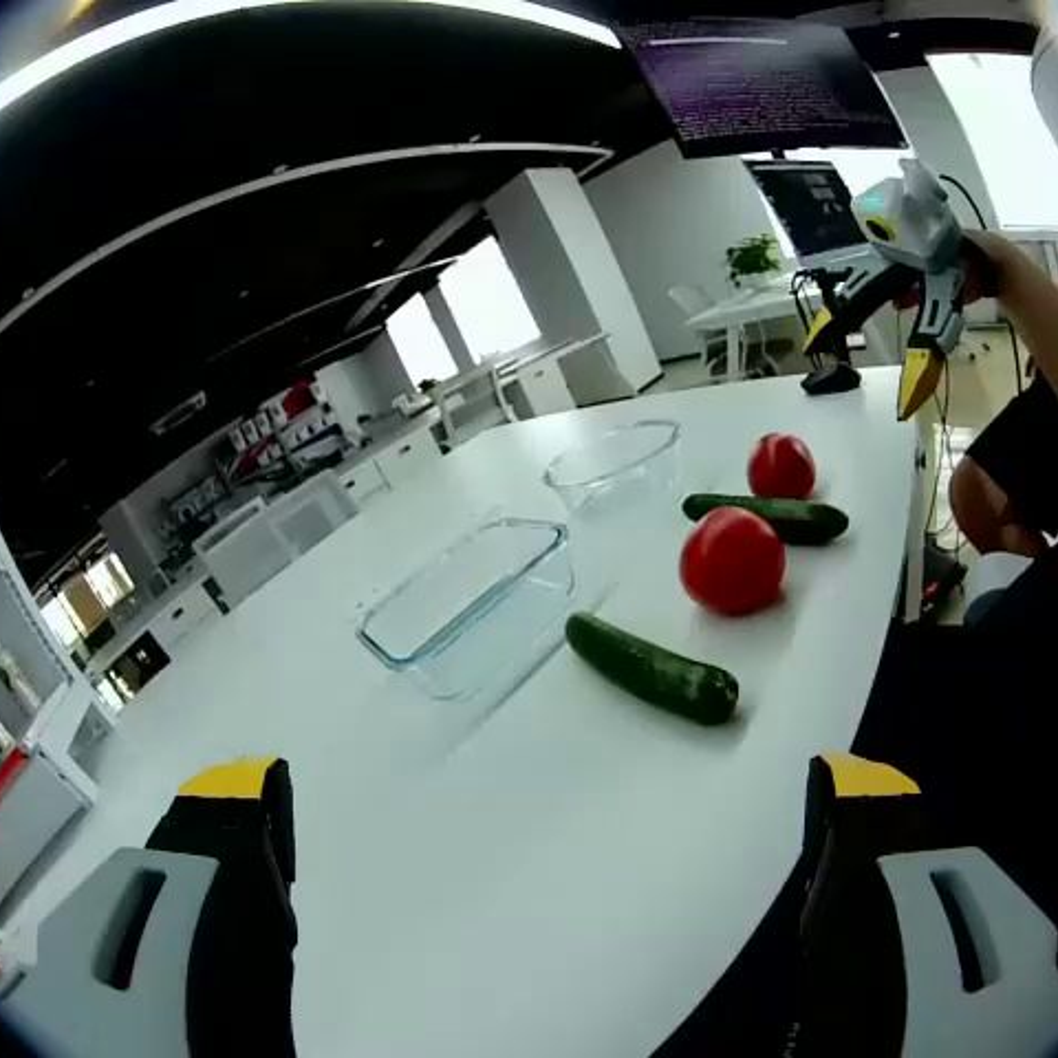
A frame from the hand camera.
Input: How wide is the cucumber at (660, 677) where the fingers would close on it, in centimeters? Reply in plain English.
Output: In reality, the cucumber at (660, 677) is 3.3 centimeters wide.
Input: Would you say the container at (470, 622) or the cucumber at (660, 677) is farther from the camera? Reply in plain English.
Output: Between the cucumber at (660, 677) and the container at (470, 622), the one that lies farther from the camera is the container.
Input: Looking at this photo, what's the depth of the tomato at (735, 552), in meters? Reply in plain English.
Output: The tomato at (735, 552) appears at a camera distance of 0.279 meters.
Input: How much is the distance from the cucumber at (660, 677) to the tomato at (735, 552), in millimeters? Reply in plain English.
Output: The distance separating the cucumber at (660, 677) and the tomato at (735, 552) is roughly 94 millimeters.
